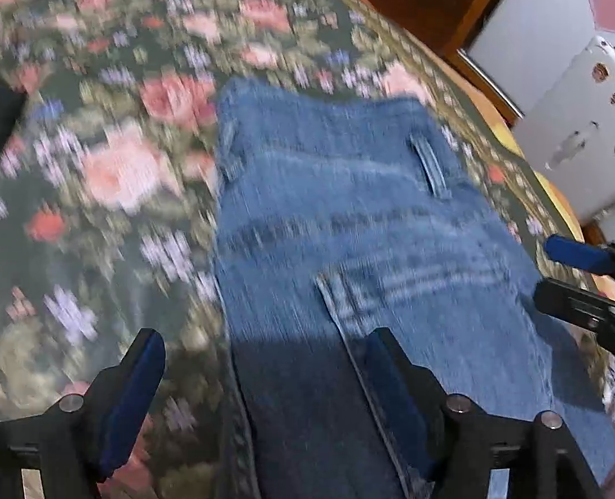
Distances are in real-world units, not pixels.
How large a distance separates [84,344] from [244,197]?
0.107m

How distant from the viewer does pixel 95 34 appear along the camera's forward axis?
0.236 m

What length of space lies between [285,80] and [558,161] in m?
0.924

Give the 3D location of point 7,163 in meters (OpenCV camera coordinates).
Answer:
(-0.178, -0.053, 0.145)

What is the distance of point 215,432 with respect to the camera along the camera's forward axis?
0.132 metres

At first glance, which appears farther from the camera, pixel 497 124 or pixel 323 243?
pixel 497 124

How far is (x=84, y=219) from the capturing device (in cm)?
15.7

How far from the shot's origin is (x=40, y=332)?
129 mm

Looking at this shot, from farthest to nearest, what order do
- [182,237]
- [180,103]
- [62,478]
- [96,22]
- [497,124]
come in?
[497,124] > [96,22] > [180,103] > [182,237] > [62,478]

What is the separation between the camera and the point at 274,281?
14.5cm

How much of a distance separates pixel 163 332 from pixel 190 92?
173 mm

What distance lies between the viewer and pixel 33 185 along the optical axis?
149mm

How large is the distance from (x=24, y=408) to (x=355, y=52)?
0.380 metres

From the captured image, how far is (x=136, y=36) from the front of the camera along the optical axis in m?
0.241

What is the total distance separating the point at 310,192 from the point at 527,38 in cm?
133.5

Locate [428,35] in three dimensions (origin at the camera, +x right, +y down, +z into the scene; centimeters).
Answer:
(61.9, -102.2, 137.9)

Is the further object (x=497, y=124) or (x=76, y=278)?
(x=497, y=124)

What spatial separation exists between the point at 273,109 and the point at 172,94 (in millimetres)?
80

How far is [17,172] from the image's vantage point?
0.147m

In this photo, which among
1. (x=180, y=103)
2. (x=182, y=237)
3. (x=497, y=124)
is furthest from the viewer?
(x=497, y=124)

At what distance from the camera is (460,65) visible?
120.0cm

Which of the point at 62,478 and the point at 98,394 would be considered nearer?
the point at 62,478

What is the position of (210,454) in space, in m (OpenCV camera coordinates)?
(-0.039, 0.088, 0.125)
